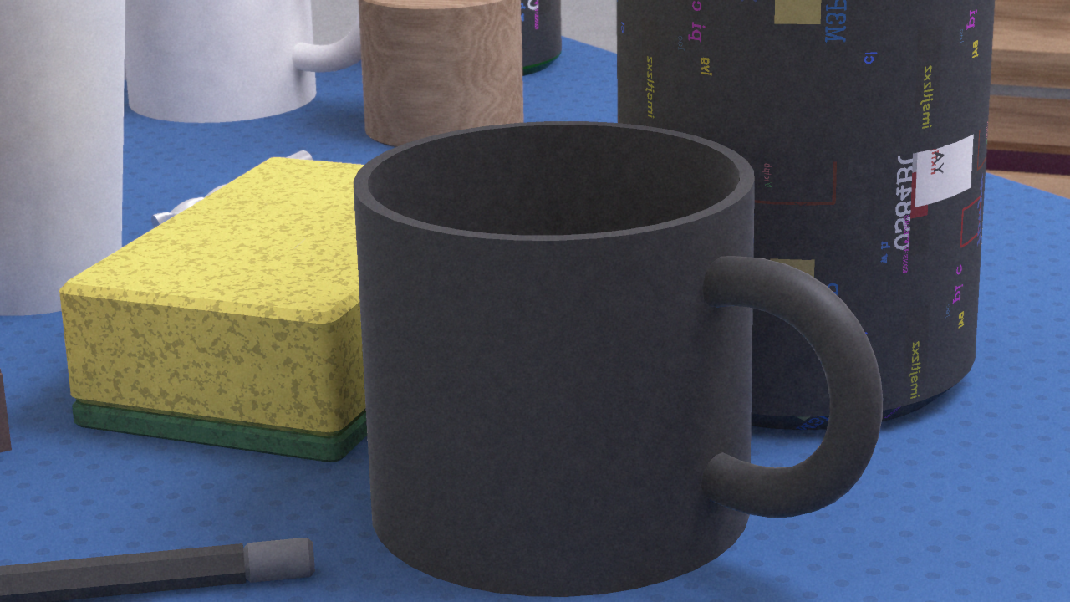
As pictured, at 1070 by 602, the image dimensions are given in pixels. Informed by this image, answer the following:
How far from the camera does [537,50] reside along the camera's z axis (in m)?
0.801

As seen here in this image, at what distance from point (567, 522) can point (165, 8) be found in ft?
1.267

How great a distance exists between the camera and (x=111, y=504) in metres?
0.461

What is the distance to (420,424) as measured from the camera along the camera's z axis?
416 mm

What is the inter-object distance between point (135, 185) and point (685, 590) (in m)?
0.325

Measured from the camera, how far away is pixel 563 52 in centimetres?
83.9

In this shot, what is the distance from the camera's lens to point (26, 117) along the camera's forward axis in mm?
549

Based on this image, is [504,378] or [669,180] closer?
[504,378]

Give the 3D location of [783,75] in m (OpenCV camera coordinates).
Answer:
(0.054, -0.049, 0.455)

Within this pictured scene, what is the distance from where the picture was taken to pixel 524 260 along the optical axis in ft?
1.287

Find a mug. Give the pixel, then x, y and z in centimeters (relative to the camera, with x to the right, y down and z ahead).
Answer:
(581, 357), at (0.9, 1.1, 39.9)

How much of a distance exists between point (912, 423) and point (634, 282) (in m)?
0.123

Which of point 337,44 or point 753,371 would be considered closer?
point 753,371

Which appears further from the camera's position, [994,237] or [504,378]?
[994,237]

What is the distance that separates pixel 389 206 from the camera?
0.446 m

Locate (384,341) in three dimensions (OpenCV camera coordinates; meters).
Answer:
(-0.030, 0.008, 0.418)

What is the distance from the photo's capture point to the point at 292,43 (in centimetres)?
76.0

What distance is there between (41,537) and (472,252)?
0.403 ft
